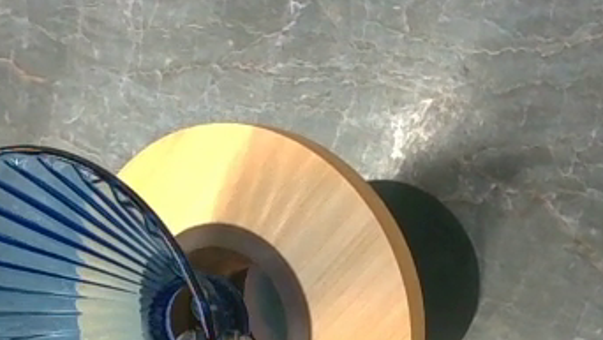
* **distant one of the surface at (x=568, y=155), the dripper located at (x=14, y=316):** surface at (x=568, y=155)
* **distant one of the surface at (x=126, y=44), the surface at (x=274, y=217):** surface at (x=126, y=44)
* **distant one of the surface at (x=401, y=326), the surface at (x=157, y=171):** surface at (x=157, y=171)
